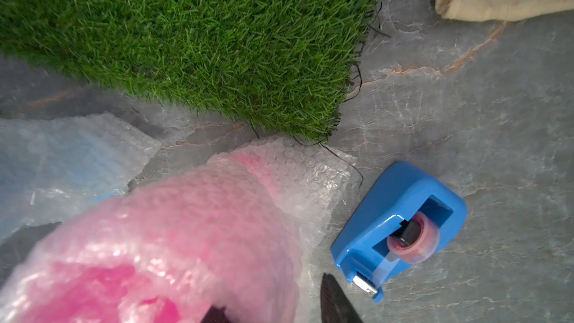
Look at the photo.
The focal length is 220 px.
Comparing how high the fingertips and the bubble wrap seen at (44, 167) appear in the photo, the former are lower.
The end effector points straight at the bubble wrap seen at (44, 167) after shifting 179 millimetres to the left and 12 millimetres up.
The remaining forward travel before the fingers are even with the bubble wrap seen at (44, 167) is 83 millimetres.
